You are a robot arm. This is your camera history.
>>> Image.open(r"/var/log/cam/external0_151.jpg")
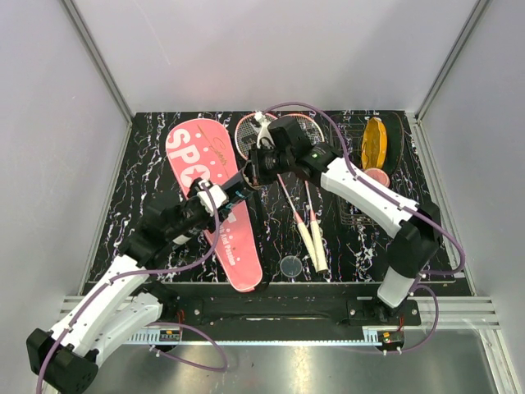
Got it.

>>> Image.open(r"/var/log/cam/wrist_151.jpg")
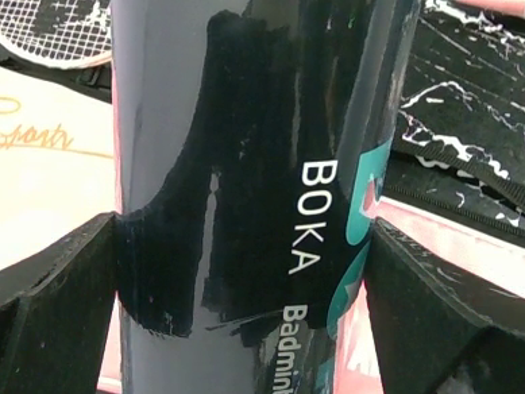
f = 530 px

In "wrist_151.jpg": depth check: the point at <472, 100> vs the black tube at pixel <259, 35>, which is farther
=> The point at <472, 100>
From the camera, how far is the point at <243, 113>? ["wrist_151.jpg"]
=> 9.5 cm
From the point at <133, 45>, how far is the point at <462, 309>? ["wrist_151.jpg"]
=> 7.4 cm
